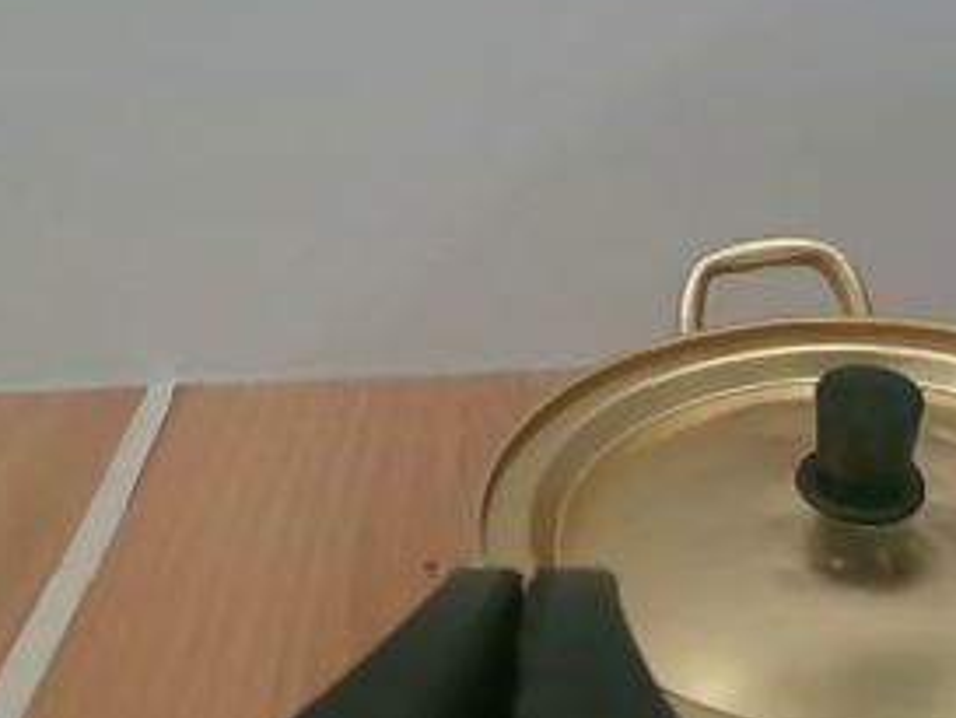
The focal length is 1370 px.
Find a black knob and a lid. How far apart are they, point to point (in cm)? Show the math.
Black knob: at (856, 478), depth ≈ 28.1 cm
Lid: at (898, 541), depth ≈ 27.5 cm
Gap in the image plane ≈ 1.4 cm
Depth gap = 28.1 - 27.5 = 0.6 cm
Total distance = √(gap in the image plane² + depth gap²) = √(1.4² + 0.6²) = 1.5 cm
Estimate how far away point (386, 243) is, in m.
0.47
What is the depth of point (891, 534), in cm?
27.7
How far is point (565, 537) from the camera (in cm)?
29.1
